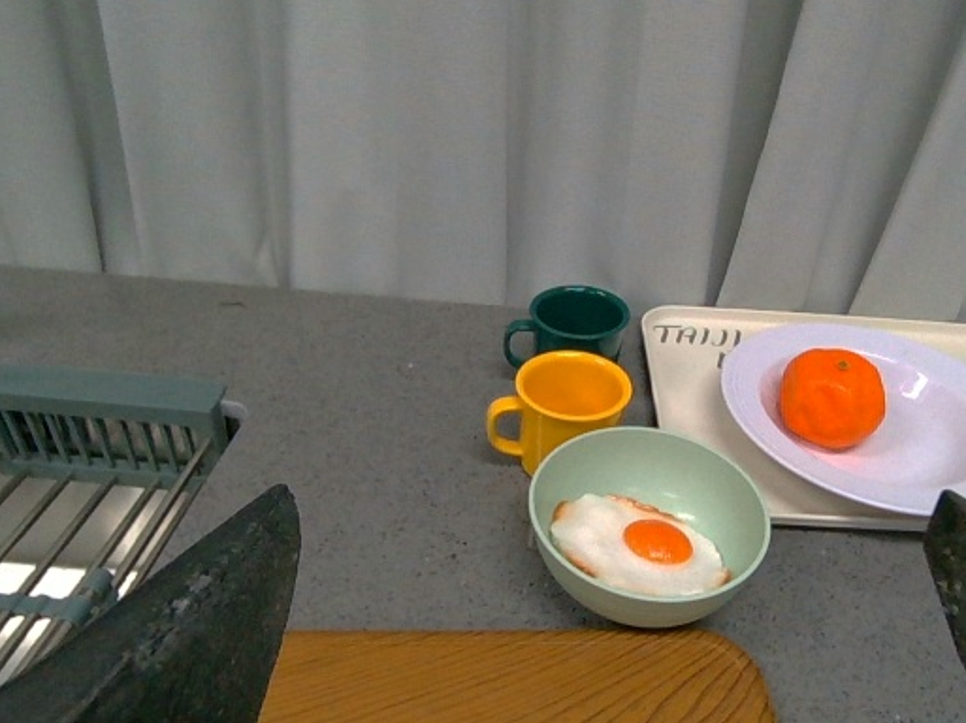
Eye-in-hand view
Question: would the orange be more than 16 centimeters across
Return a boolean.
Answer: false

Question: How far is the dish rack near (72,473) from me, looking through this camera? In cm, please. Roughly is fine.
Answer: roughly 59 centimeters

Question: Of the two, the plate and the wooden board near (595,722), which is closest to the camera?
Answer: the wooden board

